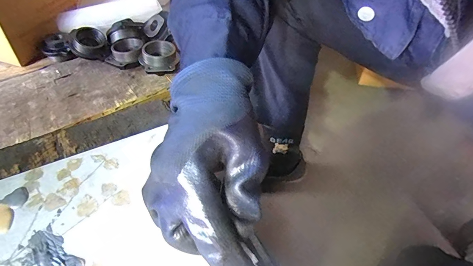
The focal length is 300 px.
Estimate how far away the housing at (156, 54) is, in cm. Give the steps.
Edge pixels: (139, 58), (179, 58)
Actual span ≈ 10.3 cm
Span in the image = 179 - 139 = 40 px
Distance = focal length × actual span / span in the image = 300 × 10.3 / 40 = 77.2 cm
